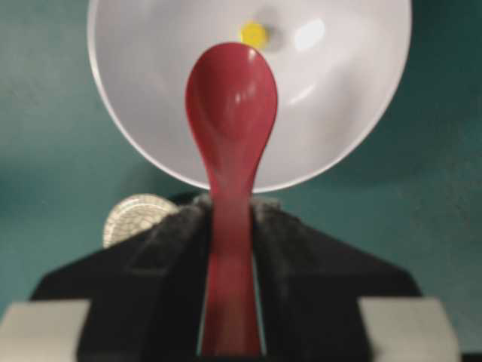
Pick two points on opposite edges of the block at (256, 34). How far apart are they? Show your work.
Physical span ≈ 1.7 cm
Edge pixels: (241, 28), (268, 40)
Span in pixels = sqrt((268 - 241)^2 + (40 - 28)^2) = 30 px
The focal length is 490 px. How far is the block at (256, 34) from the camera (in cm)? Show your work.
Distance = focal length * physical span / span in pixels = 490 * 1.7 / 30 = 27.8 cm
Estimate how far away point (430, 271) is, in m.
0.285
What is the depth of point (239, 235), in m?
0.158
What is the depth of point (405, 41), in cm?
21.9
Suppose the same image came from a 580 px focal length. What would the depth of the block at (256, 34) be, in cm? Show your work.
Distance = focal length * physical span / span in pixels = 580 * 1.7 / 30 = 32.9 cm
